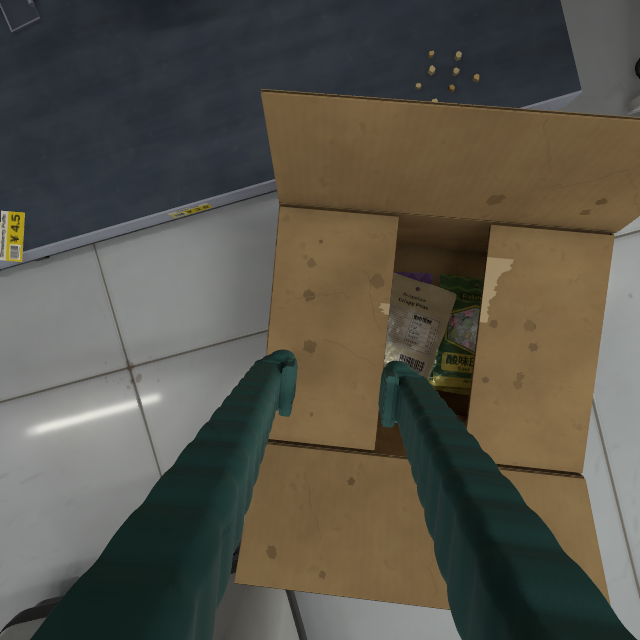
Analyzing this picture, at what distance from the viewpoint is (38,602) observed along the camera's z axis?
0.716m

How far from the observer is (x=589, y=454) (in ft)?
2.167

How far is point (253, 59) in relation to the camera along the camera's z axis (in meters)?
0.513

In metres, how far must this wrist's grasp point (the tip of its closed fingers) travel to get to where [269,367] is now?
0.065

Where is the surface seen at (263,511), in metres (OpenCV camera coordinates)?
(-0.065, 0.220, 0.420)

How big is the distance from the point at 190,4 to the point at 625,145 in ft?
1.858

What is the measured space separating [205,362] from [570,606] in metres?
0.664

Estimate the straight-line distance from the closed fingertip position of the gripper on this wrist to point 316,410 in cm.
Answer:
16.7

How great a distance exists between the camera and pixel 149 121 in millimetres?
523

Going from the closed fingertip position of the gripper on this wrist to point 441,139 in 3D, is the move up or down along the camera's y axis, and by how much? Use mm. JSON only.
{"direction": "up", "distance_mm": 216}

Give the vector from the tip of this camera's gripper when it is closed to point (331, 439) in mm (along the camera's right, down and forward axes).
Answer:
(0, 95, 156)

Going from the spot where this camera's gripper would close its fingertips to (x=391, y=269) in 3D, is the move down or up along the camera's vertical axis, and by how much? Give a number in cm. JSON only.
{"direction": "up", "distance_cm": 11.4}

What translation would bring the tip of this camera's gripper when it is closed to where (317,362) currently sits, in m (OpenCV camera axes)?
(-0.018, -0.001, 0.152)

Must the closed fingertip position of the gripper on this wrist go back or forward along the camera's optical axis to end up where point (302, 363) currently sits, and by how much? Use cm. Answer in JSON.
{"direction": "forward", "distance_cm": 15.3}

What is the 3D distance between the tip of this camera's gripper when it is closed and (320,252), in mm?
199

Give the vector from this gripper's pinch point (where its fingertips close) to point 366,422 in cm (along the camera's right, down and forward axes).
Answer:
(4.3, 7.3, 15.3)

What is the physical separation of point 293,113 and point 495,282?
0.293 m

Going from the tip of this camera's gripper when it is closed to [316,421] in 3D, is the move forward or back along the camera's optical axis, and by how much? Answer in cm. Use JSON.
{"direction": "forward", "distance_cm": 15.6}

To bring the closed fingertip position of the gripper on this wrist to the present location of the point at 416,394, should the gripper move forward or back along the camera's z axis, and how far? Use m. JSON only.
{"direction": "back", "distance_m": 0.070}

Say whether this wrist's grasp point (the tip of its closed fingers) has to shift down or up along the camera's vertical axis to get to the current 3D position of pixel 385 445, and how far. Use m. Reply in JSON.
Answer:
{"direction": "down", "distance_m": 0.111}
